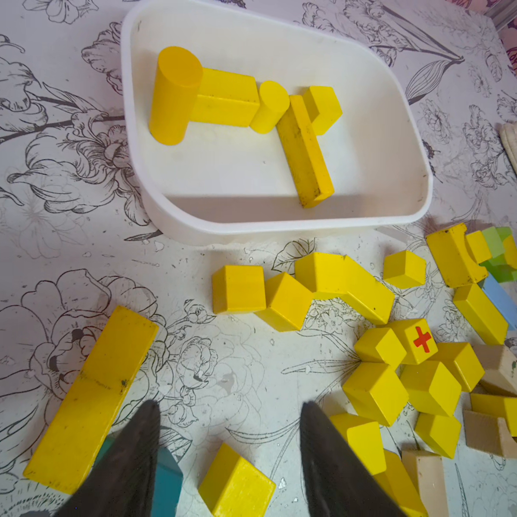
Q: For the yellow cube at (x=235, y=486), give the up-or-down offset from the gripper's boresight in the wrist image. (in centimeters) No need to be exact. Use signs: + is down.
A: 10
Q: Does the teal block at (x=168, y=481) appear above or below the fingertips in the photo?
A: Below.
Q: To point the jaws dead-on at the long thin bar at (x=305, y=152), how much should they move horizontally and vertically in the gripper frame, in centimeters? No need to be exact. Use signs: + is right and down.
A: [6, -5]
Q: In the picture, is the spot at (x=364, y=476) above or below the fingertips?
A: Below.
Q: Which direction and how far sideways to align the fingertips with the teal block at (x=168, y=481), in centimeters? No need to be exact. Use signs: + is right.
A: -3
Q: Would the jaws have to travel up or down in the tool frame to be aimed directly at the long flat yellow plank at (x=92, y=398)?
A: down
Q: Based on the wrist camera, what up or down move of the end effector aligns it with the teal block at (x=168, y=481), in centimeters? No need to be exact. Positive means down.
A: 8
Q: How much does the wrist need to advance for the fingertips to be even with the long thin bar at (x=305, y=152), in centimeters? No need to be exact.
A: 20
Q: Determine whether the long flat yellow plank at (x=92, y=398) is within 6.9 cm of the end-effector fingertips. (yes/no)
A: No.
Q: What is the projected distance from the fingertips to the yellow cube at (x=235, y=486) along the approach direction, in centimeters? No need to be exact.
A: 3
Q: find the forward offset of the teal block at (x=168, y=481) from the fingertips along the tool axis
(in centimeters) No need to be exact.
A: 2
